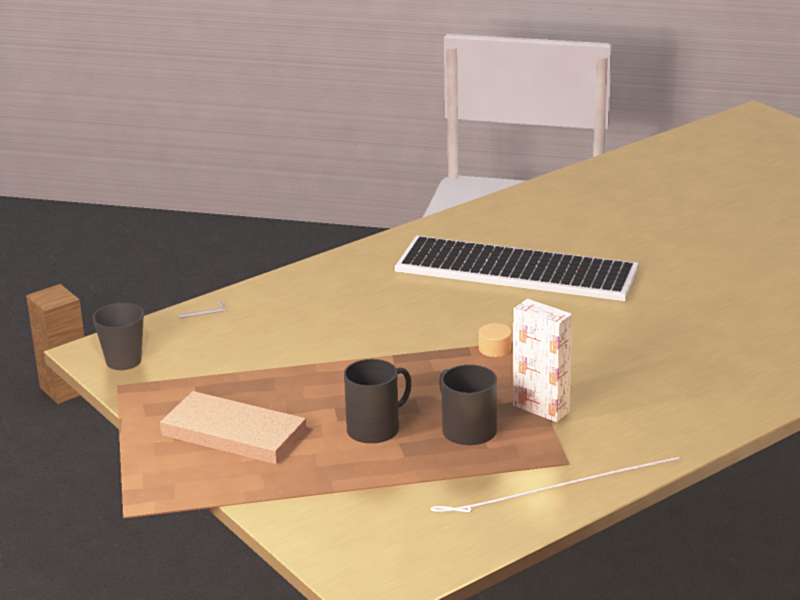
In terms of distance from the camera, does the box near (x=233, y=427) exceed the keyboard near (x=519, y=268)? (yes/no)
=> No.
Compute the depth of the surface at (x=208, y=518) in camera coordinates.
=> 3.98 metres.
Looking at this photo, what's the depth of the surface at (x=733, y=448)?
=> 2.66 metres.
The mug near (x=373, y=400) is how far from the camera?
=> 2.66 metres.
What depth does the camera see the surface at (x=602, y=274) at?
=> 3.14 metres.
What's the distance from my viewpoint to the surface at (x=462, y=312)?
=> 3.06 metres.
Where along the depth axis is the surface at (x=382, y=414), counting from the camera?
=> 2.67 metres.
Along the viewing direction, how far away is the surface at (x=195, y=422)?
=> 2.71 metres.
